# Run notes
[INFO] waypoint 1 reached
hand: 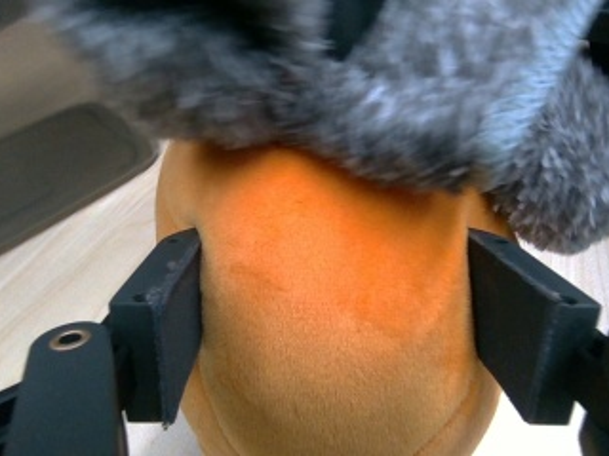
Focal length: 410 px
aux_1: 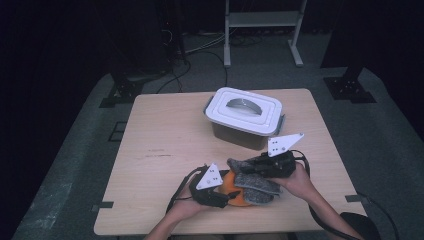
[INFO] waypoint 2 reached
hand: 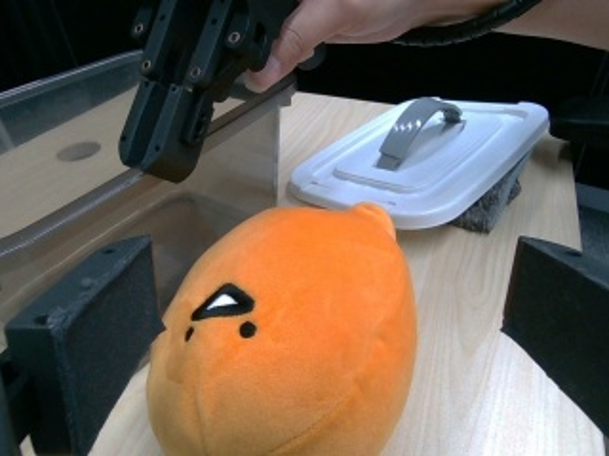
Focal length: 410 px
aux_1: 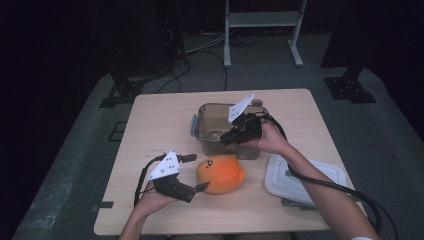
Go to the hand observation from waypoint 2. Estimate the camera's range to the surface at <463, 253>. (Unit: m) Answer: 0.324 metres
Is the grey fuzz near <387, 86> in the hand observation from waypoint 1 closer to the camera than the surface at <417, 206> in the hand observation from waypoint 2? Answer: yes
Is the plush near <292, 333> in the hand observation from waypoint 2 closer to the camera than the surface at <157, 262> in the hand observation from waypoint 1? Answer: no
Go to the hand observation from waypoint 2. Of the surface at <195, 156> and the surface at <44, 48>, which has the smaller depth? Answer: the surface at <195, 156>
